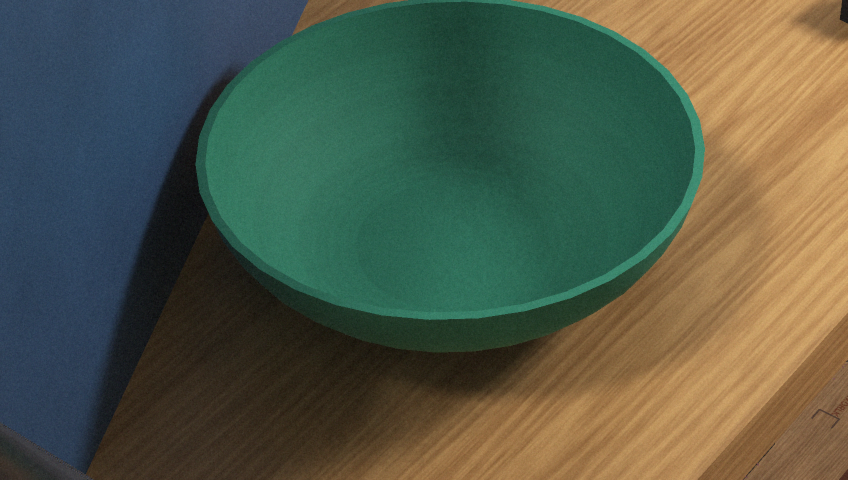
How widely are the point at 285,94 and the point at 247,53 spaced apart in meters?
0.035

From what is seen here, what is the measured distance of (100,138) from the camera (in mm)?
544

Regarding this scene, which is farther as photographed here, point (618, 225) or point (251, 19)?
point (251, 19)

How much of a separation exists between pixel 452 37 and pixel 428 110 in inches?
1.04

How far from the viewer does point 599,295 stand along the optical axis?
1.825 ft

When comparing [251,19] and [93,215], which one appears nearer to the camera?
[93,215]

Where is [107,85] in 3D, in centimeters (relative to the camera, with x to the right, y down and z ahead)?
(-8.9, -4.4, 54.4)

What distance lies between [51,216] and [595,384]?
17.5cm

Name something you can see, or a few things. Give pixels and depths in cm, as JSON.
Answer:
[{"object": "bowl", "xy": [450, 171], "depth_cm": 65.6}]

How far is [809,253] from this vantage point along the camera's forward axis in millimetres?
626

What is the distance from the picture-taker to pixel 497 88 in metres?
0.664

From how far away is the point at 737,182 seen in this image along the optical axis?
25.72 inches

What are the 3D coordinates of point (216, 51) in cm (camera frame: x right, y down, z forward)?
(-6.9, -6.2, 63.8)

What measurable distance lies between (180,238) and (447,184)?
0.093 metres

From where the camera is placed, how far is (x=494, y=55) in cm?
66.3

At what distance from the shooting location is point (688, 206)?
57.5 centimetres

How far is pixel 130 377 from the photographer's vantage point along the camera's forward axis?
1.949ft

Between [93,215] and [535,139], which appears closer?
[93,215]
